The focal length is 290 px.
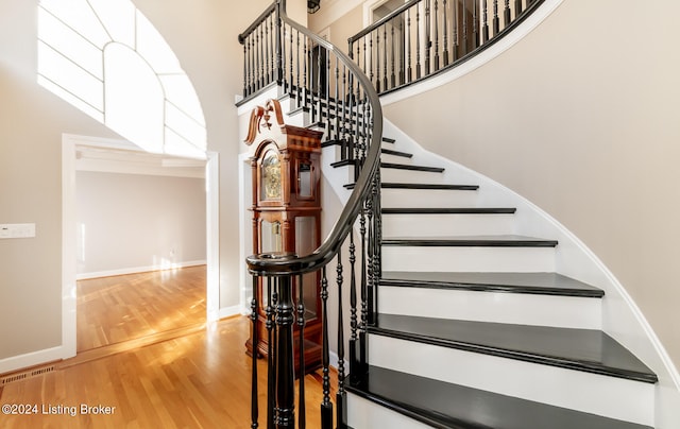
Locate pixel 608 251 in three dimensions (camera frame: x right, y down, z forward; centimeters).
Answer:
(115, 16, 126)

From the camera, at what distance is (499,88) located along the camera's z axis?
84.3 inches

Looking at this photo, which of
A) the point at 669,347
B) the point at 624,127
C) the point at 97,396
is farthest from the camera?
the point at 97,396

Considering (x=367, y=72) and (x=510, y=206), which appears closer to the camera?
(x=510, y=206)

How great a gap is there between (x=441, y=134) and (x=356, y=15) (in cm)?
320

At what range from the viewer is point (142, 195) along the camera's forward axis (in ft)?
20.1

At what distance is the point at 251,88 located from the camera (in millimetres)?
3535

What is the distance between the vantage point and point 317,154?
2430mm

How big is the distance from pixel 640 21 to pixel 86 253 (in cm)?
747

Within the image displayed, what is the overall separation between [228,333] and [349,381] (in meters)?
2.25

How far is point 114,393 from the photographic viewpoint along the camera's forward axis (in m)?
2.06

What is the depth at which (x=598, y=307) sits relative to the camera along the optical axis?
1238 millimetres

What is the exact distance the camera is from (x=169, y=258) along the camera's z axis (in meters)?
6.47

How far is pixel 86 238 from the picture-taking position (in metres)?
5.51

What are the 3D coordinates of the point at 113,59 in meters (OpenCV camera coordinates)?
(-2.19, -1.49, 2.84)

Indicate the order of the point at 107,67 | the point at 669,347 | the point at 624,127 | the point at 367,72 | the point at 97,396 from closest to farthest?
the point at 669,347
the point at 624,127
the point at 97,396
the point at 107,67
the point at 367,72

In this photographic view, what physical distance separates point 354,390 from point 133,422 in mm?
1518

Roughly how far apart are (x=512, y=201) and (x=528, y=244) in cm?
61

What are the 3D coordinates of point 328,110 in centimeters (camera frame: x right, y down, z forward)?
(-9, -85, 240)

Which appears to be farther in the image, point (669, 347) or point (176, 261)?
point (176, 261)

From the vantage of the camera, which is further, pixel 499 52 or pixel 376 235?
pixel 499 52

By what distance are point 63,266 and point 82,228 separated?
3.72m

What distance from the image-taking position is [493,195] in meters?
2.25
